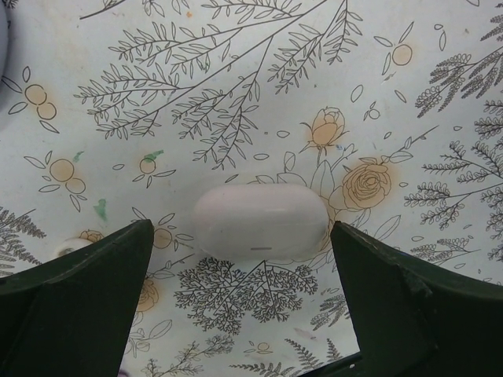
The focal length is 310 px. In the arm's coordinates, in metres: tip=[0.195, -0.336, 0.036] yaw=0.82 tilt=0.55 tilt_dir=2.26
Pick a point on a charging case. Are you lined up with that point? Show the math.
Charging case: at (261, 222)
Spot straight below the gripper: (242, 228)
Offset right in the image ≈ 0.009 m
Offset up in the image ≈ 0.005 m
Image right, in the arm's axes = (cos(yaw), sin(yaw)) = (cos(0.82), sin(0.82)) = (0.682, 0.731)
Image up, in the arm's axes = (-sin(yaw), cos(yaw)) = (-0.731, 0.682)
Move = offset right · image right + offset up · image up = 0.009 · (0.682, 0.731) + 0.005 · (-0.731, 0.682) = (0.002, 0.010) m
New position = tip + move = (0.195, -0.336) + (0.002, 0.010) = (0.197, -0.326) m
Distance to move = √(0.002² + 0.010²) = 0.010 m
Lined up (within 0.02 m)? 0.010 < 0.02, so yes
